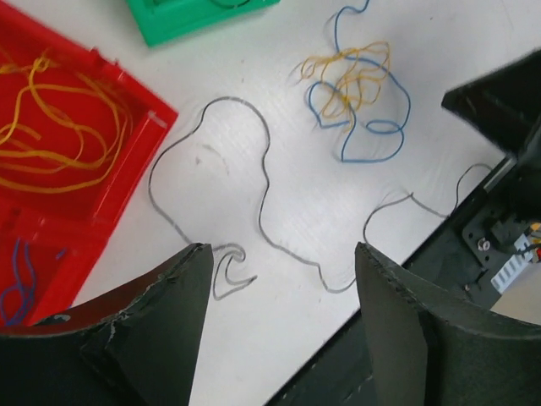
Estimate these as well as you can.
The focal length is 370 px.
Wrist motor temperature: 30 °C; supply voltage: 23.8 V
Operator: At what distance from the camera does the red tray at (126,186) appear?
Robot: 0.297 meters
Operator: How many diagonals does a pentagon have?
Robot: A pentagon has five diagonals.
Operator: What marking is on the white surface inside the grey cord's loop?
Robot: A faint reddish smudge
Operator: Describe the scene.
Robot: A dark two-fingered gripper reaches over a white surface where a long grey cord lies in loose curves. A red tray holding yellow and blue strands is on the left, and part of a green container shows at the top. More yellow and blue strands lie tangled at the upper right, near dark equipment along the right side.
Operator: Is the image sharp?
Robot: No, it looks somewhat soft and blurry overall.
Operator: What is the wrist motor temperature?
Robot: 30 °C
